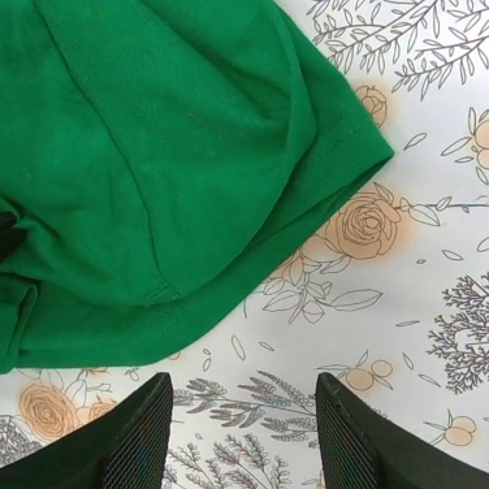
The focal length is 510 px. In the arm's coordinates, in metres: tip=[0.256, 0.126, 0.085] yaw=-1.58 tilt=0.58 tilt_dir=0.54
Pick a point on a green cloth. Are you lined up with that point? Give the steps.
Green cloth: pixel (167, 143)
Where the gripper would land: (302, 300)
Offset right in the image ~ -0.050 m
Offset up in the image ~ 0.063 m
Image right, in the arm's axes = (cos(yaw), sin(yaw)) = (cos(-1.58), sin(-1.58)) = (-0.009, -1.000)
Image up, in the arm's axes = (-sin(yaw), cos(yaw)) = (1.000, -0.009)
Move = offset right * image right + offset up * image up = -0.050 * (-0.009, -1.000) + 0.063 * (1.000, -0.009) = (0.063, 0.049) m
Goal = tip + move = (0.256, 0.126) + (0.063, 0.049) = (0.319, 0.175) m
Length of the move = sqrt(0.063**2 + 0.049**2) = 0.080 m
Lined up (within 0.02 m)? 0.080 >= 0.02, so no
